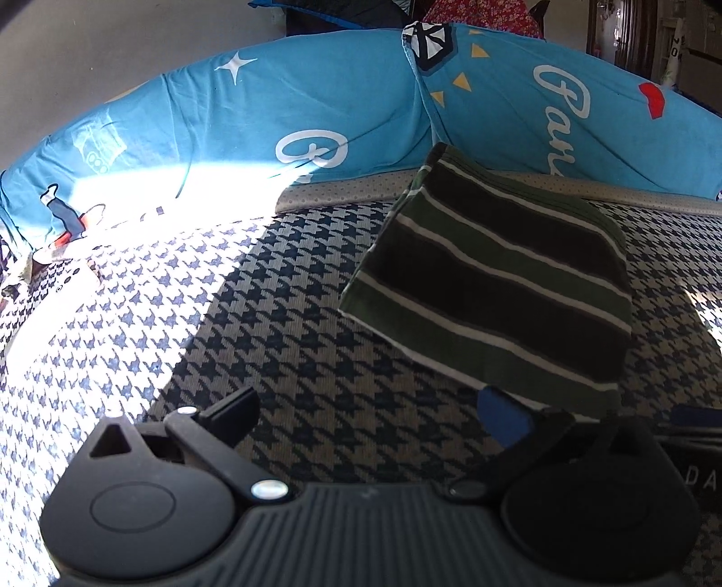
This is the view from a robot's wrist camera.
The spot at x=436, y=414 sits 19 centimeters from the camera.
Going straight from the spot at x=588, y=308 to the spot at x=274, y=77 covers 35 centimeters.
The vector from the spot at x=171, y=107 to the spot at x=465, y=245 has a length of 34 centimeters.
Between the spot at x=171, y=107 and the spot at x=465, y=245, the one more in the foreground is the spot at x=465, y=245.
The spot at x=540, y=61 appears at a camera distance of 26 centimeters.
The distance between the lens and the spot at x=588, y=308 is 19 centimeters.
